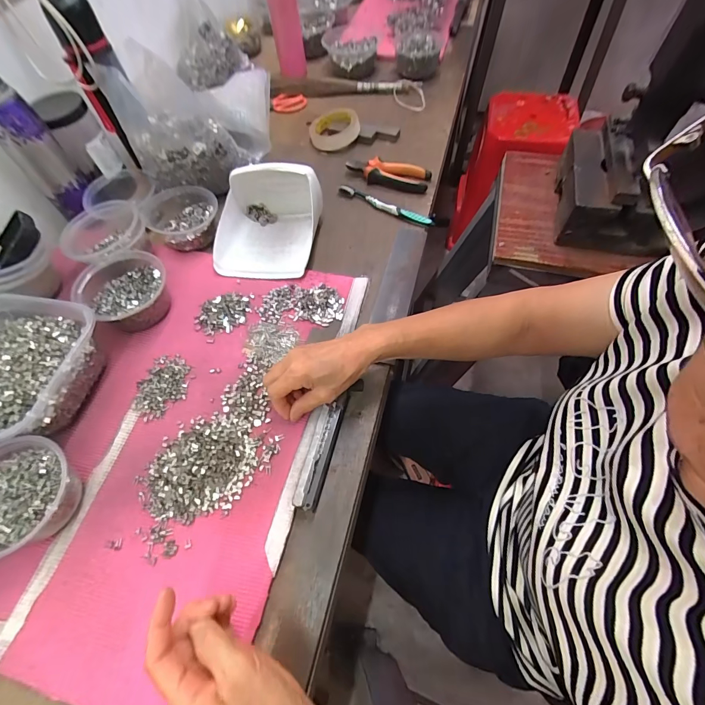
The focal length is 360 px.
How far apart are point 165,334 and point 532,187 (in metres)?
0.692

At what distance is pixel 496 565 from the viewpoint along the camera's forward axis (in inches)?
17.26

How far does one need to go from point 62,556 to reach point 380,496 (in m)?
0.411

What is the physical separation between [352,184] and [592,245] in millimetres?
420

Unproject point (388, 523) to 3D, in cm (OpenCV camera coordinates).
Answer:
(5.6, 26.7, 56.8)

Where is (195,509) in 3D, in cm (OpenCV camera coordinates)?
(-16.9, 16.9, 39.1)

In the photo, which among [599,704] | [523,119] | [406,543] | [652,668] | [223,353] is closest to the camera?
[652,668]

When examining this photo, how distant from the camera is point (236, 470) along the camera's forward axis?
16.04 inches

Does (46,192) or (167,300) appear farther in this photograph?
(46,192)

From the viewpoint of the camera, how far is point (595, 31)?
1243mm

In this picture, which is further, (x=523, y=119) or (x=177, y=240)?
(x=523, y=119)

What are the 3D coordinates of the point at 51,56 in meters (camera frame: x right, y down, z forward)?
(-0.456, -0.449, 0.551)

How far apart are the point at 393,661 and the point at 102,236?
3.603 feet

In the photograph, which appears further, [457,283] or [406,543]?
[457,283]

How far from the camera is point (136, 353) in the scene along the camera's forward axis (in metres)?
0.496

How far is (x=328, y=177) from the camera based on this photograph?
2.123 feet

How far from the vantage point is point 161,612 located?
10.69 inches

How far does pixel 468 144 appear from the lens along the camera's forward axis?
1.647 m

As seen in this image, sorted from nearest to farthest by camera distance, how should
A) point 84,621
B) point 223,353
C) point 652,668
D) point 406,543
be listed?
point 652,668 < point 84,621 < point 223,353 < point 406,543

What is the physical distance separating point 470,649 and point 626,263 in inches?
24.14

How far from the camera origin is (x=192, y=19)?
2.408 ft

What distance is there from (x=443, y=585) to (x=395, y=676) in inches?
19.62

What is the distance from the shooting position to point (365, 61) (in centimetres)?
88.3
